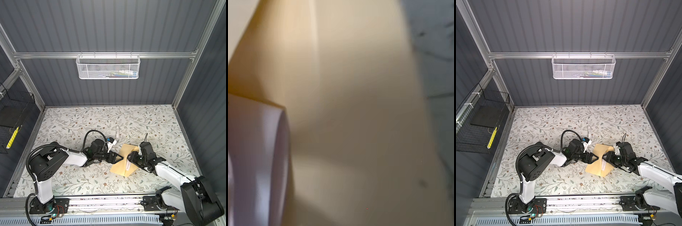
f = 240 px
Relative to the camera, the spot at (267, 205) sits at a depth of 10.1 centimeters.
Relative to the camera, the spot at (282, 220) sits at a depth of 10.2 centimeters.
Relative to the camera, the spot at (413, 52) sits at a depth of 9.5 centimeters.
